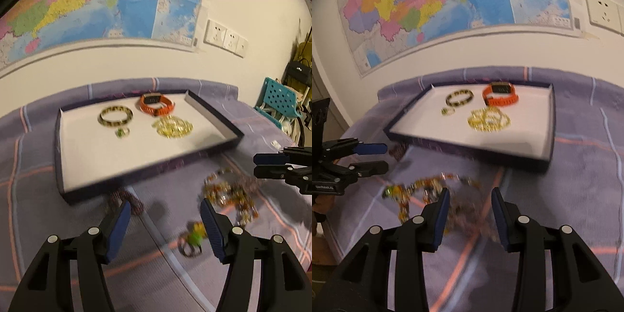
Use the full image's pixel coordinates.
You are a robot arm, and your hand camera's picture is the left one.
Estimate the distance between the camera and the dark tray at pixel (214, 109).
29.0 centimetres.
As seen in the photo, which lies farther from the camera: the teal chair at pixel (279, 98) or the spot at pixel (221, 241)?
The teal chair at pixel (279, 98).
What depth would a depth sensor at the camera report for the spot at pixel (64, 227)?
12.0 centimetres.
Which is at a greater distance from the camera, the spot at pixel (288, 132) or the spot at pixel (138, 57)?
The spot at pixel (288, 132).
Which lies at the greater depth: the spot at pixel (270, 208) or the spot at pixel (171, 78)?
The spot at pixel (171, 78).
Distance of the spot at pixel (165, 209) from the lens?
15.6 centimetres.
What distance separates the teal chair at pixel (279, 98) from the dark tray at pixel (214, 109)?
70.6 centimetres.
How much distance lies between the spot at pixel (270, 208) and the spot at pixel (171, 78), point to point?
39.8 centimetres.
